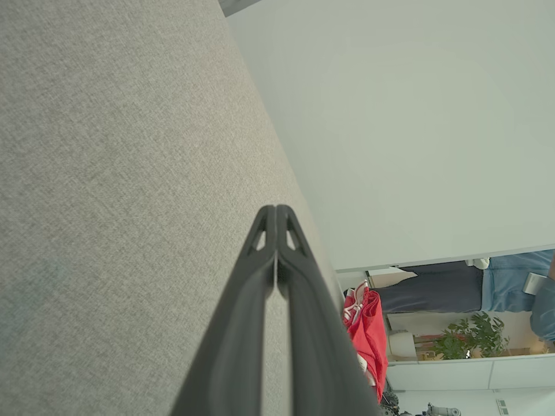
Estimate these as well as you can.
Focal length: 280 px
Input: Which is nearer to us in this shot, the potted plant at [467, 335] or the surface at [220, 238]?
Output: surface at [220, 238]
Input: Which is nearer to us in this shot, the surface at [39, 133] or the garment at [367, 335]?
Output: surface at [39, 133]
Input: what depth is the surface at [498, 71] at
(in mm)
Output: 609
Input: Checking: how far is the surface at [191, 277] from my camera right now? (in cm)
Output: 19.1
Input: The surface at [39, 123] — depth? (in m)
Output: 0.117
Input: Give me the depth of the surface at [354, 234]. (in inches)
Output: 38.9
